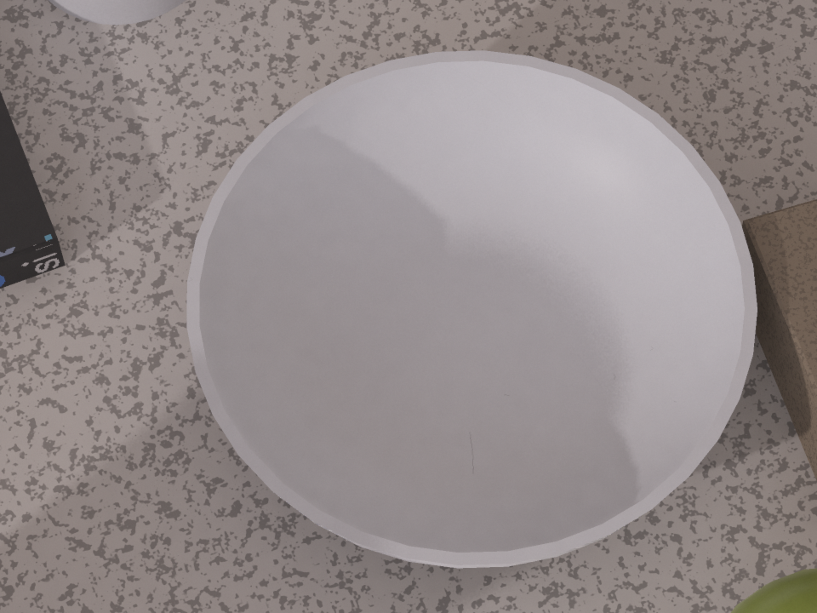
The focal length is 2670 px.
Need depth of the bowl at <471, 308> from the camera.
0.660 m
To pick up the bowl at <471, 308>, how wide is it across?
0.134 m
